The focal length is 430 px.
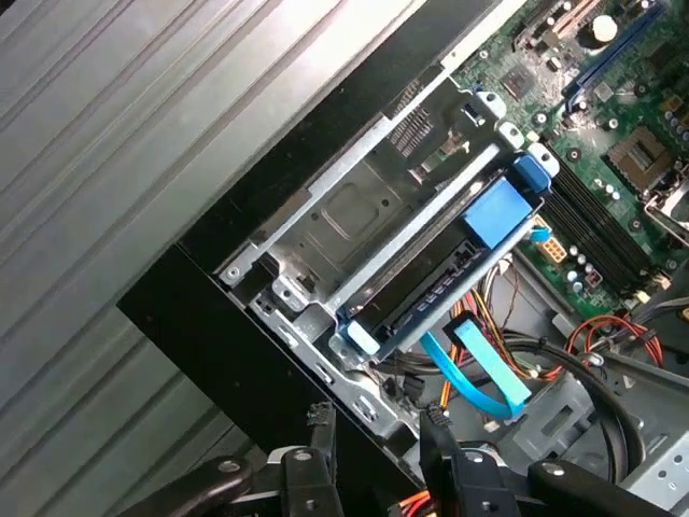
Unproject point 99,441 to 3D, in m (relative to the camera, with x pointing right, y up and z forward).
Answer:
(-0.201, -0.145, 0.346)

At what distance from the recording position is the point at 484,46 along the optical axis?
32.9cm

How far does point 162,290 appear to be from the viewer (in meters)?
0.169

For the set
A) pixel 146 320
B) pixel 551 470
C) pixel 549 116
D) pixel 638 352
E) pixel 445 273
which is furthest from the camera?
pixel 549 116

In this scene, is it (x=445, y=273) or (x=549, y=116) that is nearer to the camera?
(x=445, y=273)

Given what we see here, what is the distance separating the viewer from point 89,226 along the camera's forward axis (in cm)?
33.9

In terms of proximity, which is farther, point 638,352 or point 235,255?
point 638,352

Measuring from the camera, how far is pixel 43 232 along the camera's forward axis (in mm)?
337

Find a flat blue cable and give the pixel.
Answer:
(494, 362)

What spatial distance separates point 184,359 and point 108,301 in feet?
0.697

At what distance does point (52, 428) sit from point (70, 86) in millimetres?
275

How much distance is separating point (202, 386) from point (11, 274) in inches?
10.59

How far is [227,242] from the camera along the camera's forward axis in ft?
0.557

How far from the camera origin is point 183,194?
0.342m

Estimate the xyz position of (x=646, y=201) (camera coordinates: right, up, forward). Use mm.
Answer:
(241, 50, 337)

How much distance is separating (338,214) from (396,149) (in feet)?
0.225

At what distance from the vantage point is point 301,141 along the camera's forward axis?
0.170 m

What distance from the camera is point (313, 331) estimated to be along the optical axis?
0.196 m
